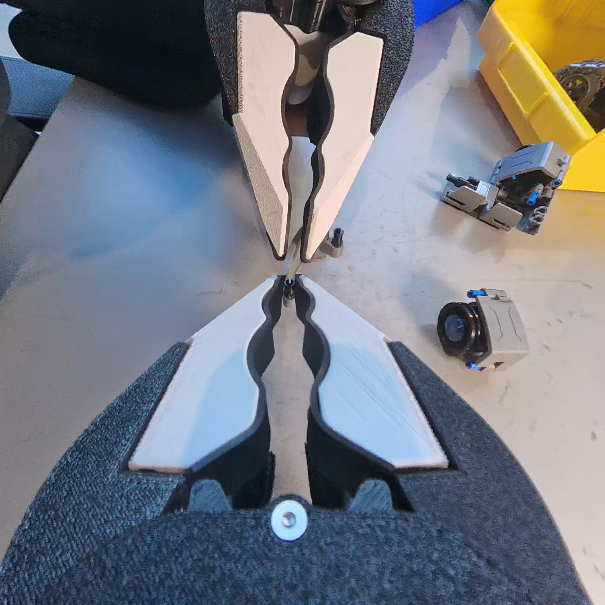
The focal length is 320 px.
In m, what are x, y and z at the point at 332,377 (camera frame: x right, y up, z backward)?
(0.008, -0.019, -0.084)

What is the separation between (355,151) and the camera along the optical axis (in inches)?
5.95

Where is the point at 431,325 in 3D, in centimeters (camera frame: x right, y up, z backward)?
(8.2, -1.5, -20.8)

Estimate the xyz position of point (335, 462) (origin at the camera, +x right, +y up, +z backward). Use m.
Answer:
(0.007, -0.036, -0.071)

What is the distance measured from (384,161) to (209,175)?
0.473ft

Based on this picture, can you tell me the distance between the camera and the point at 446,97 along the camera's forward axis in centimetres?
34.2

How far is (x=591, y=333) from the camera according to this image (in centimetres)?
22.8

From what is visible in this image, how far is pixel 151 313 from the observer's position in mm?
178

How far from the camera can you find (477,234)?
0.835 feet

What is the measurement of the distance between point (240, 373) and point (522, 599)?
0.07m

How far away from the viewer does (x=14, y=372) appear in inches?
5.95

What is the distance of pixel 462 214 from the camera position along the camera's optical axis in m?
0.26

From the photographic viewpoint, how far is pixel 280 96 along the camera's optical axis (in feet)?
0.47

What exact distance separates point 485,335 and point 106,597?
186 millimetres

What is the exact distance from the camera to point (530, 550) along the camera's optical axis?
5.2 centimetres

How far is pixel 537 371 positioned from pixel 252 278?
18.8cm
